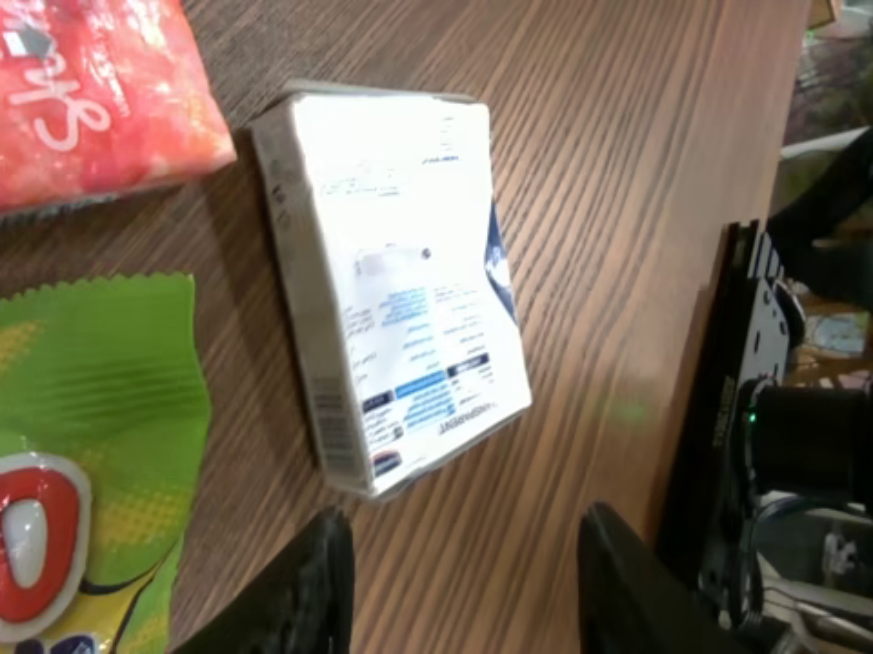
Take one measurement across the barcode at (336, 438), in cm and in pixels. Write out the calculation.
True size: about 2.8 cm
Opposite edges: (322, 381), (345, 474)
Apparent size = sqrt((345 - 322)^2 + (474 - 381)^2) = 96 px
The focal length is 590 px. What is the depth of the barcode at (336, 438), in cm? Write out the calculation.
Distance from the camera = focal length * true size / apparent size = 590 * 2.8 / 96 = 17.2 cm
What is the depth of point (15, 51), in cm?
10.2
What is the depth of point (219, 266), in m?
0.158
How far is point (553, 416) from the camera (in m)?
0.262
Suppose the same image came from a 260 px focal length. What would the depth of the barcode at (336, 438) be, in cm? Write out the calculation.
Distance from the camera = focal length * true size / apparent size = 260 * 2.8 / 96 = 7.6 cm
